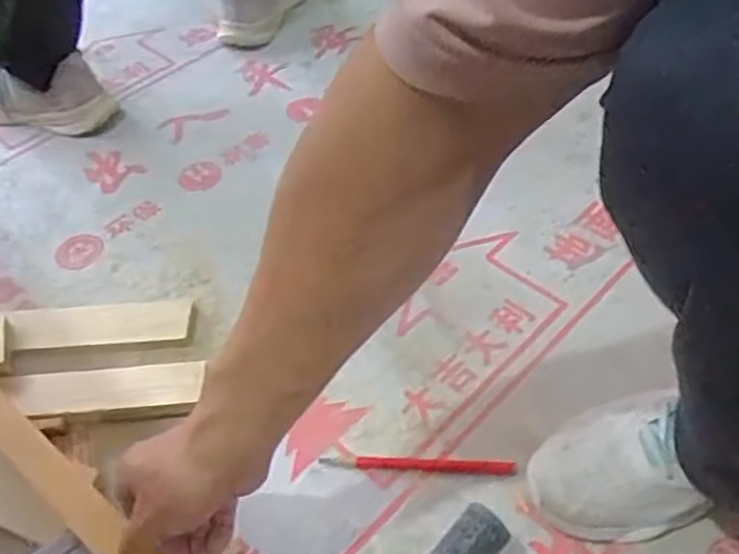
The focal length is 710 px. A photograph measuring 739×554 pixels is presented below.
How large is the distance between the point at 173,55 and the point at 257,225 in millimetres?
360

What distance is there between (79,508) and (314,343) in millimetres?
255

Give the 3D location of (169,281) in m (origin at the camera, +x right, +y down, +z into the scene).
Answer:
(-0.210, 0.005, 0.740)

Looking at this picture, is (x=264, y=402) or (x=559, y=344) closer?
(x=264, y=402)

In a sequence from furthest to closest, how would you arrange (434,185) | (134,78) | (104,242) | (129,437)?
(134,78)
(104,242)
(129,437)
(434,185)

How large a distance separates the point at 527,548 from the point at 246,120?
2.049ft

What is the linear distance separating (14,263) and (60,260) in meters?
0.049

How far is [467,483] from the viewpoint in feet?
1.909

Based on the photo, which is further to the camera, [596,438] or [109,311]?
[109,311]

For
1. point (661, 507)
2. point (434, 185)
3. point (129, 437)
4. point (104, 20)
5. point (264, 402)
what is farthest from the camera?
point (104, 20)

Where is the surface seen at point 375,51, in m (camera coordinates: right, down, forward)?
(0.003, -0.100, 0.312)

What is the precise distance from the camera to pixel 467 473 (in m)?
0.588

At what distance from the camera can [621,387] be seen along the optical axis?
0.622 meters

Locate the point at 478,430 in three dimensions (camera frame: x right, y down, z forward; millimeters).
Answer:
(95, 133, 613)

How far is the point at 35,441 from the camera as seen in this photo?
55.4 cm

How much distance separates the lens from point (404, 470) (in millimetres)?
594

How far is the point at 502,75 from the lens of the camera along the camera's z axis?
28.7 centimetres

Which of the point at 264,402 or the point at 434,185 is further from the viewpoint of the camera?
the point at 264,402

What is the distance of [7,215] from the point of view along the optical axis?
2.629 feet

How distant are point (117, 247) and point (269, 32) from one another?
1.377 ft

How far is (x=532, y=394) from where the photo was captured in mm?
633

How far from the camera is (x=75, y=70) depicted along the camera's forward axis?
0.873 meters

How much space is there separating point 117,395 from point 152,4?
791mm
